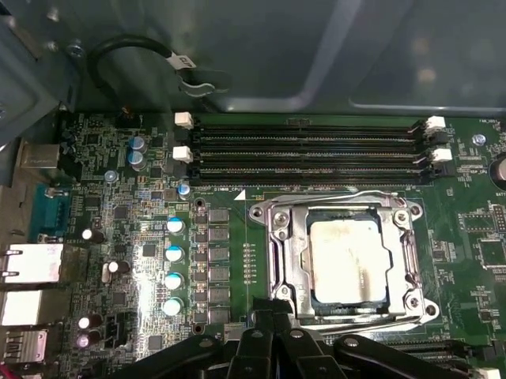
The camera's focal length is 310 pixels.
In the real world, how wide is the cpu? Round it.
2 inches
i need the depth for the motherboard
Round it.
7 inches
